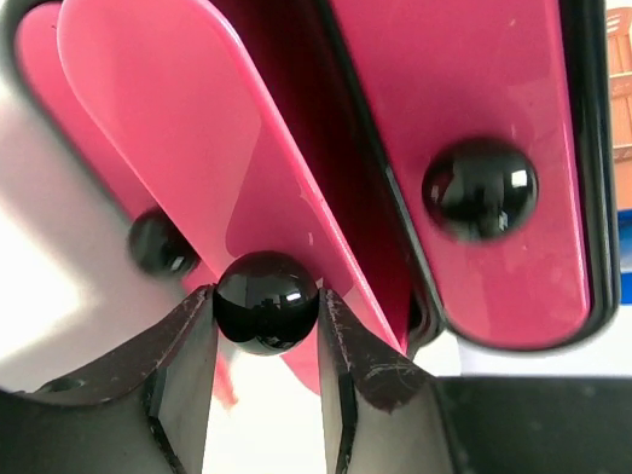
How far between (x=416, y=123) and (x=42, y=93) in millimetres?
129

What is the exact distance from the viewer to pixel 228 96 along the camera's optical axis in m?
0.110

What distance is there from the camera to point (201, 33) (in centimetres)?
10.0

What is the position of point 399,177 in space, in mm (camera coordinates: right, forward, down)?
(26, 152, -19)

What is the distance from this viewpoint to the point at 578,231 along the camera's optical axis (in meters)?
0.149

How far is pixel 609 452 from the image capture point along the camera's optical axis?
0.105 feet

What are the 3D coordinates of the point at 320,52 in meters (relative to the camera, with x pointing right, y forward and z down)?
(0.001, 0.131, -0.050)

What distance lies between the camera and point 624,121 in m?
0.612

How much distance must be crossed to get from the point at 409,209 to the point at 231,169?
0.212 feet

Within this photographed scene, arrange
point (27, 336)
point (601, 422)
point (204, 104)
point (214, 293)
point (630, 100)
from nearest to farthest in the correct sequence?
point (601, 422)
point (204, 104)
point (214, 293)
point (27, 336)
point (630, 100)

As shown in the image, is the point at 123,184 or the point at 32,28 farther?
the point at 123,184

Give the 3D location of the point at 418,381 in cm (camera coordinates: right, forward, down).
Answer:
(1.7, 7.8, 2.4)

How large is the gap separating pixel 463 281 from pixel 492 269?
1.2 cm

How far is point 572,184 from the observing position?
139 millimetres

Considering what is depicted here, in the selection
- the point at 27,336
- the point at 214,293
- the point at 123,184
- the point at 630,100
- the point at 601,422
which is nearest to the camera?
the point at 601,422

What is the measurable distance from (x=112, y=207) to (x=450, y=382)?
19.5 centimetres

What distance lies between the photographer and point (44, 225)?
175 millimetres

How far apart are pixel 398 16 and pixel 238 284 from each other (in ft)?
0.265

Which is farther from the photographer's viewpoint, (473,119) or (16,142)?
(16,142)

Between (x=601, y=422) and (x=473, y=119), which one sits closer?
(x=601, y=422)

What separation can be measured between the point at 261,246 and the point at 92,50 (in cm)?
7.0

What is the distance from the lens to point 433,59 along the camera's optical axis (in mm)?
124

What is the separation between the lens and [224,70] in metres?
0.105
